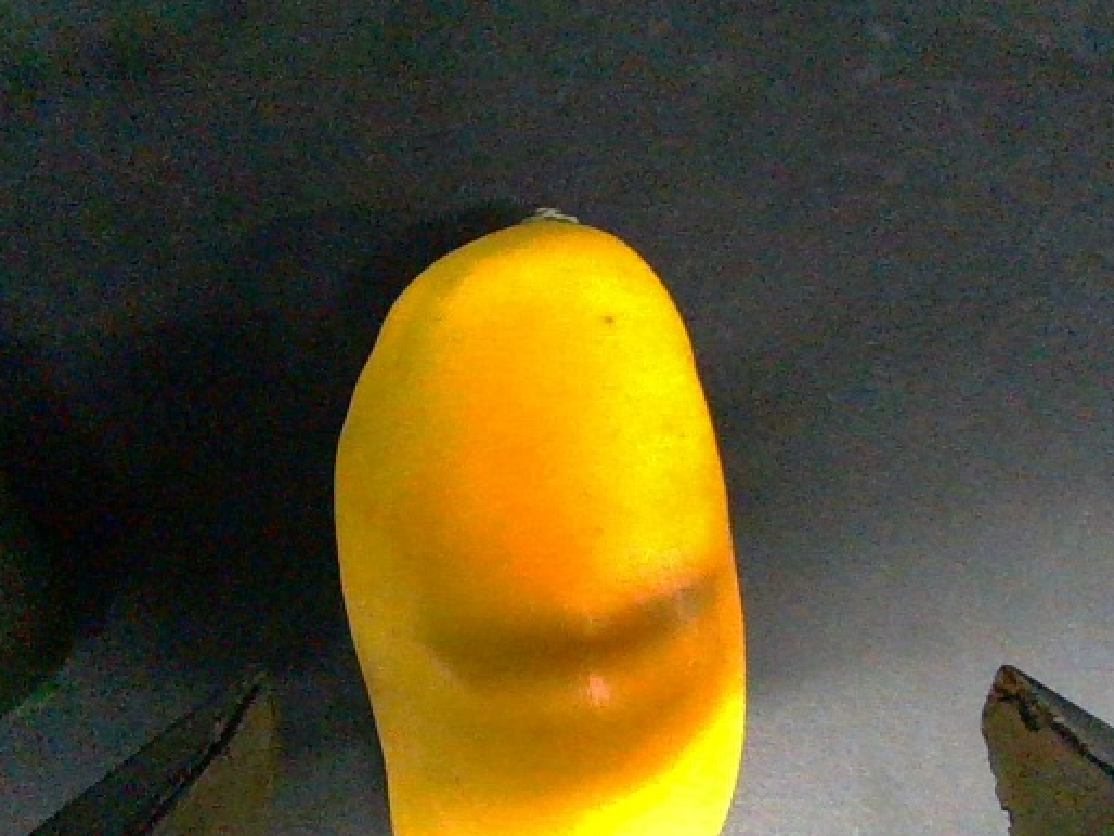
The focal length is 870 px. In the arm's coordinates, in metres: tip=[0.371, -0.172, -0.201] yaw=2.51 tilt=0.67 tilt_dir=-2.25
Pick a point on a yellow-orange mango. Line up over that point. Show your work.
Yellow-orange mango: at (540, 618)
Where the gripper would land: (598, 682)
Gap right in the picture ≈ -0.007 m
Gap up in the picture ≈ 0.008 m
Picture right, in the arm's axes = (cos(yaw), sin(yaw)) = (cos(2.51), sin(2.51)) = (-0.807, 0.590)
Picture up, in the arm's axes = (-sin(yaw), cos(yaw)) = (-0.590, -0.807)
Move = gap right × picture right + gap up × picture up = -0.007 × (-0.807, 0.590) + 0.008 × (-0.590, -0.807) = (0.001, -0.011) m
Target = tip + move = (0.371, -0.172) + (0.001, -0.011) = (0.372, -0.183) m
Distance to move = √(0.001² + (-0.011)²) = 0.011 m
Lined up before the move (within 0.02 m)? 0.011 < 0.02, so yes
